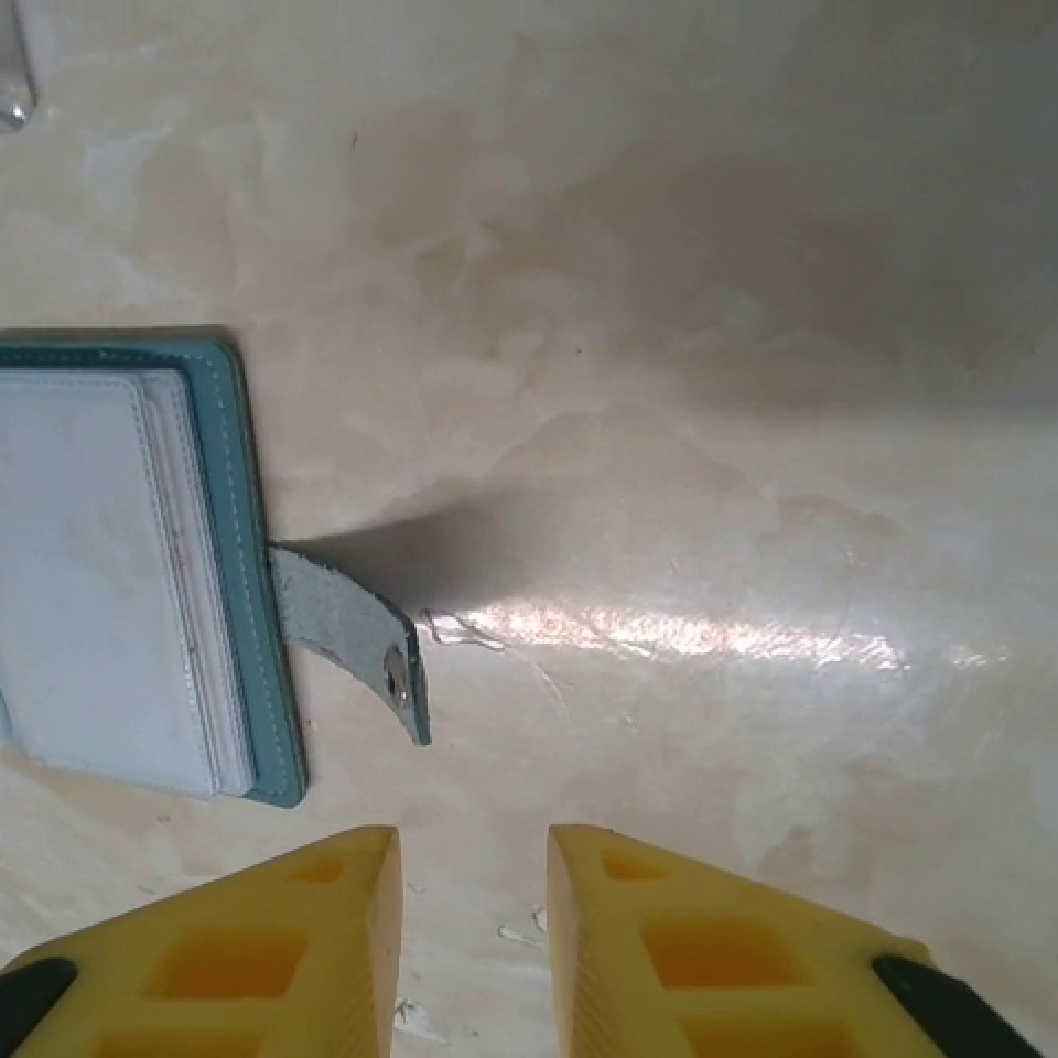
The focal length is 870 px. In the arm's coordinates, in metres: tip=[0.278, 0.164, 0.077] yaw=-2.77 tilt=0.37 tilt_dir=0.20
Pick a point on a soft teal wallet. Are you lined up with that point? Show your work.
Soft teal wallet: at (16, 549)
Spot straight below the gripper: (614, 598)
Gap right in the image ≈ -0.126 m
Gap up in the image ≈ -0.004 m
Image right, in the arm's axes = (cos(yaw), sin(yaw)) = (cos(-2.77), sin(-2.77)) = (-0.932, -0.363)
Image up, in the arm's axes = (-sin(yaw), cos(yaw)) = (0.363, -0.932)
Move = gap right × image right + gap up × image up = -0.126 × (-0.932, -0.363) + (-0.004) × (0.363, -0.932) = (0.116, 0.049) m
Goal = tip + move = (0.278, 0.164) + (0.116, 0.049) = (0.394, 0.213) m
Length of the move = √(0.116² + 0.049²) = 0.126 m
Lined up (within 0.02 m)? 0.126 ≥ 0.02, so no
